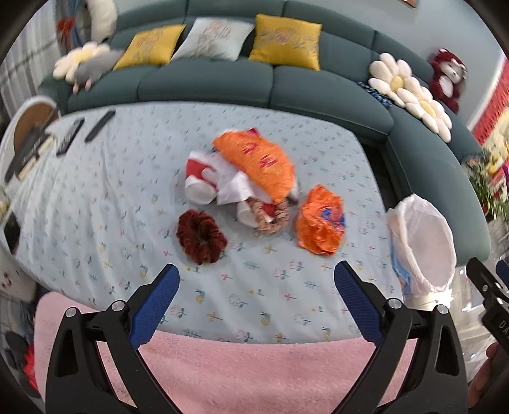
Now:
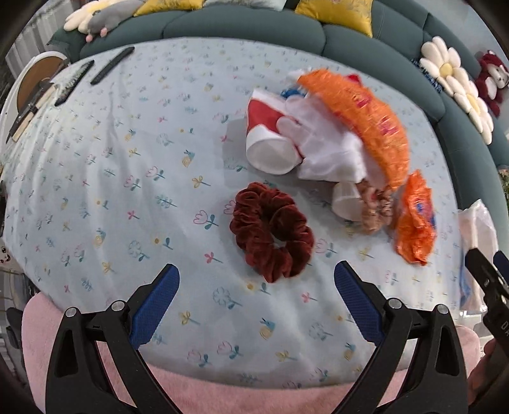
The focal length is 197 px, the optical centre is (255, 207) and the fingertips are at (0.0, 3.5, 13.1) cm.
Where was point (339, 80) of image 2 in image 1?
[235, 138]
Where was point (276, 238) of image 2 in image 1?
[202, 239]
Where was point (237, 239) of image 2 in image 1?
[180, 241]
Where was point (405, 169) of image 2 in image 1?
[284, 186]
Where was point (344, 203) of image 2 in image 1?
[244, 216]
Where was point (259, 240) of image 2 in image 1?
[189, 240]
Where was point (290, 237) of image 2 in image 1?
[208, 238]
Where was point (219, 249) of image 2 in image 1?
[171, 248]
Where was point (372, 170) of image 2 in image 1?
[257, 191]
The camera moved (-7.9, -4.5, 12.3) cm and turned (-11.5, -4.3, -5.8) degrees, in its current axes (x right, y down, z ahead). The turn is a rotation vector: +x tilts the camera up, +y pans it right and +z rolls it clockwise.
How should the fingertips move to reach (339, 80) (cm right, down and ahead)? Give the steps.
Match in image 1: (235, 138)
Lens distortion: too large to triangulate
Depth ≈ 15.4 cm
Right of the camera ≈ 8.4 cm
Down from the camera ≈ -12.8 cm
Offset = (right, down, depth) − fingertips = (8.4, -12.8, 15.4) − (0.0, 3.5, 13.1) = (8.4, -16.3, 2.3) cm
Would the fingertips close on that exact spot? no
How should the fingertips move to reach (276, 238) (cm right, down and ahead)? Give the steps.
Match in image 1: (202, 239)
Lens distortion: small
Without the rotation = (202, 239) rotated by (11.5, 4.3, 5.8) degrees = (217, 194)
Parallax in x = 217 − 276 = -59 px
Pixels from centre = 217 − 255 = -38 px
Depth = (focal length × move right − pixels from centre × move ahead) / parallax = (197 × (-7.9) − (-38) × 12.3) / (-59) = (-1556.3 − (-467.4)) / (-59) = -1088.9 / (-59) = 18.5 cm
Right of the camera = (x − centre x) × depth / focal length = (276 − 255) × 18.5 / 197 = 2.0 cm
Down from the camera = (y − centre y) × depth / focal length = (238 − 207) × 18.5 / 197 = 2.9 cm
Offset = (right, down, depth) − fingertips = (2.0, 2.9, 18.5) − (0.0, 3.5, 13.1) = (2.0, -0.6, 5.4) cm
Would the fingertips close on that exact spot? no
